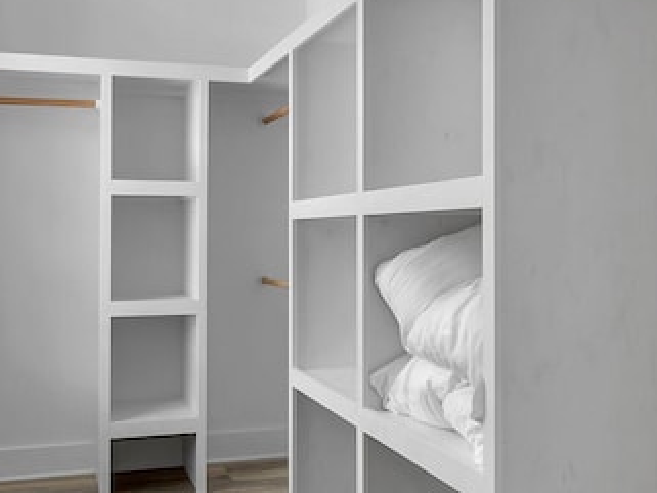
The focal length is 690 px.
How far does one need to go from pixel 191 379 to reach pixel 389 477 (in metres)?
1.18

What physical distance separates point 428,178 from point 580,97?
1.67 ft

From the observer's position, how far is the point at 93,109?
2747 millimetres

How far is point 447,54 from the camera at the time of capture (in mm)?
1784

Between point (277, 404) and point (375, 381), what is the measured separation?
4.81 ft

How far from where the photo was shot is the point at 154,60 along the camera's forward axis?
2952 millimetres

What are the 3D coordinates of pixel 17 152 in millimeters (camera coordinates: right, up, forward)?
(-1273, 385, 2675)

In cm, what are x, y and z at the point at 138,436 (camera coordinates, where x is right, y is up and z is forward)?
(-73, -73, 257)

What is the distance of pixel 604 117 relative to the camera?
1.38 m

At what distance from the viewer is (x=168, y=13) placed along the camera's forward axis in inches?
117

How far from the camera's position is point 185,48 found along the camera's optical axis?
300cm

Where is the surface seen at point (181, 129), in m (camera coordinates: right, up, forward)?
(-0.64, 0.50, 2.90)

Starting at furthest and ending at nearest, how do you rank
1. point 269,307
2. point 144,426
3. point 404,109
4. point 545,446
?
point 269,307 > point 144,426 > point 404,109 > point 545,446

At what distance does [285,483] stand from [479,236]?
1.53 meters

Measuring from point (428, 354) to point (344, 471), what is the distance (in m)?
0.90

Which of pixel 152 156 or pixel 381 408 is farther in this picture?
pixel 152 156

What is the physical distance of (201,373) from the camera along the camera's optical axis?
103 inches

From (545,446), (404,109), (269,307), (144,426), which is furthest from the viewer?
(269,307)

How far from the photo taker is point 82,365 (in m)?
2.82

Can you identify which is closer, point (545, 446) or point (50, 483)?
point (545, 446)

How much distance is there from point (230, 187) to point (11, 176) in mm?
924

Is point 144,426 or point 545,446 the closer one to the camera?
point 545,446

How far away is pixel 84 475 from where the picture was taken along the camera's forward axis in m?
2.78
